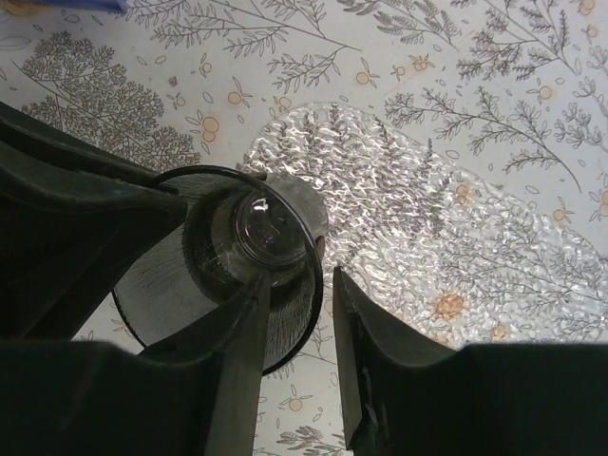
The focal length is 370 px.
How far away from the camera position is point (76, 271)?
106 mm

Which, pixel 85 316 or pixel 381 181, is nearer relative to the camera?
pixel 85 316

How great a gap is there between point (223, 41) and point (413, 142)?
0.478 feet

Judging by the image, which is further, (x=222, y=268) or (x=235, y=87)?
(x=235, y=87)

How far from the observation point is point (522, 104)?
266 millimetres

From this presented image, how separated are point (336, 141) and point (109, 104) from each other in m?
0.15

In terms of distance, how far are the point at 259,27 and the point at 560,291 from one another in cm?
29.0

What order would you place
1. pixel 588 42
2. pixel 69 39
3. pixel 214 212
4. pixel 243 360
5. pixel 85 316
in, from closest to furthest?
pixel 243 360
pixel 85 316
pixel 214 212
pixel 69 39
pixel 588 42

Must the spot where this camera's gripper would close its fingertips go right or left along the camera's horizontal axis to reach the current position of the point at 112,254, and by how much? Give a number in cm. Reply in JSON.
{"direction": "left", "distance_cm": 6.1}

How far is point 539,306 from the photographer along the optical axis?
279mm

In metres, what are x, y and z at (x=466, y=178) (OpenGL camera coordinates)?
(0.117, 0.039, -0.267)

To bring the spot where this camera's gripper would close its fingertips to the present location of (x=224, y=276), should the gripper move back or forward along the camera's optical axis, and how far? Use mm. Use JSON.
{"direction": "forward", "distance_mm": 38}

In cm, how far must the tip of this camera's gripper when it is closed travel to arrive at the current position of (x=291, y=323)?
1.8

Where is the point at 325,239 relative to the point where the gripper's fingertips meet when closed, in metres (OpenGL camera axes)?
(0.016, 0.014, -0.112)

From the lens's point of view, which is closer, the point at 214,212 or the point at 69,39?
the point at 214,212

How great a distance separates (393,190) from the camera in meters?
0.26

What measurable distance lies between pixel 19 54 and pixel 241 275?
0.21m

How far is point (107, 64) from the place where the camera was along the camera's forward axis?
24.1 cm

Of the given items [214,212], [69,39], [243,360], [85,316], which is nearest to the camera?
[243,360]

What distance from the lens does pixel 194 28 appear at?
244mm

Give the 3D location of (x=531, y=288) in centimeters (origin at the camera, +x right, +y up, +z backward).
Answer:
(17.0, -4.2, -27.7)

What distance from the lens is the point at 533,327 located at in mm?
280

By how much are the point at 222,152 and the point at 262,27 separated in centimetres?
8.8

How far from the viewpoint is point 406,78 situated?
0.26 meters

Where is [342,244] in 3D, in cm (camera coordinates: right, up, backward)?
(2.7, -0.9, -26.3)

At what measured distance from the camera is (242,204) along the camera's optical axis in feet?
0.62

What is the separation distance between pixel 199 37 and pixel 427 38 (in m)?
0.15
